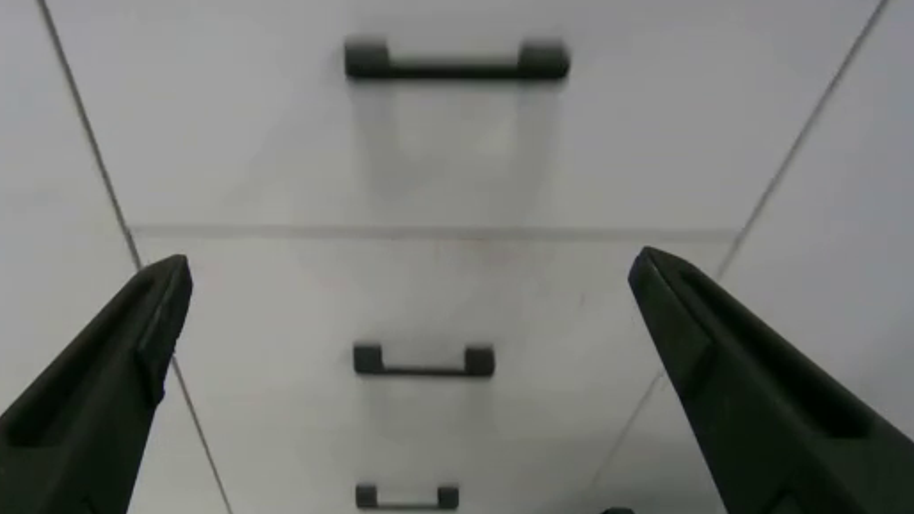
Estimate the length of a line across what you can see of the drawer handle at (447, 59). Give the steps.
Actual span ≈ 10.8 cm
Edges: (345, 58), (569, 61)
Span in pixels = √((569 - 345)² + (61 - 58)²) = 224 px
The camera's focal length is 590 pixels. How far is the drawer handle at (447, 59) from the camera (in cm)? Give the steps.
Depth = focal length × actual span / span in pixels = 590 × 10.8 / 224 = 28.4 cm
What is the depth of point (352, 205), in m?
0.349
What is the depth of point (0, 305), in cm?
39.9
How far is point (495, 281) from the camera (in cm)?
39.3
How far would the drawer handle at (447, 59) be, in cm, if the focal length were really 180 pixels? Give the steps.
Depth = focal length × actual span / span in pixels = 180 × 10.8 / 224 = 8.7 cm
